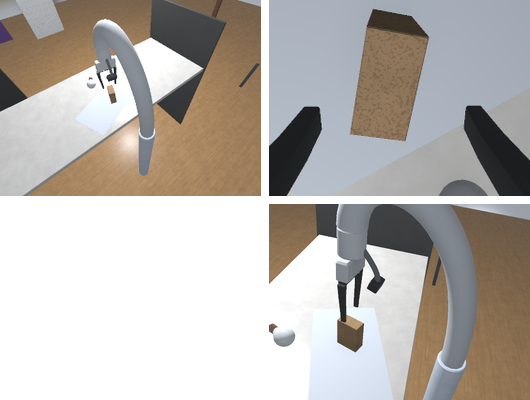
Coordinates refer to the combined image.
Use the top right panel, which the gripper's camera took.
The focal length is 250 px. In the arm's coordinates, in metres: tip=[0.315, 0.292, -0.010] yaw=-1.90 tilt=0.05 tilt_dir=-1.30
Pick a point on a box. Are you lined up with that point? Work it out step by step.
Box: at (388, 76)
Where the gripper would land: (391, 91)
Gap right in the image ≈ -0.001 m
Gap up in the image ≈ 0.010 m
Image right, in the arm's axes = (cos(yaw), sin(yaw)) = (cos(-1.90), sin(-1.90)) = (-0.323, -0.946)
Image up, in the arm's axes = (-sin(yaw), cos(yaw)) = (0.946, -0.323)
Move = gap right × image right + gap up × image up = -0.001 × (-0.323, -0.946) + 0.010 × (0.946, -0.323) = (0.010, -0.002) m
New position = tip + move = (0.315, 0.292) + (0.010, -0.002) = (0.325, 0.290) m
Length of the move = √(0.010² + (-0.002)²) = 0.010 m
Lined up (within 0.02 m)? 0.010 < 0.02, so yes
